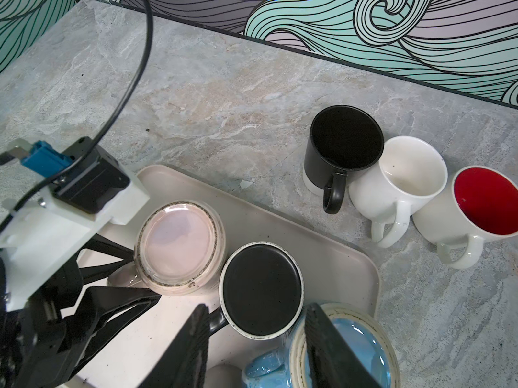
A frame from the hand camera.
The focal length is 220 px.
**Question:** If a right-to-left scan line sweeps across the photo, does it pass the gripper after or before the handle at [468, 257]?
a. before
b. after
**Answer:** b.

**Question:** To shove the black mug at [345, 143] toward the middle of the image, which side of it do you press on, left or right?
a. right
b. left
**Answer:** a.

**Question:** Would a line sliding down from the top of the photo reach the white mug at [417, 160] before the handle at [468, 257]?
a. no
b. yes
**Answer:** b.

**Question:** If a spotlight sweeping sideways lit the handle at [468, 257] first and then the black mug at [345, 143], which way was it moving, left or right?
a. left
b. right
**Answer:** a.

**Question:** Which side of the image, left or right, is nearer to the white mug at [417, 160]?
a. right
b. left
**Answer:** a.

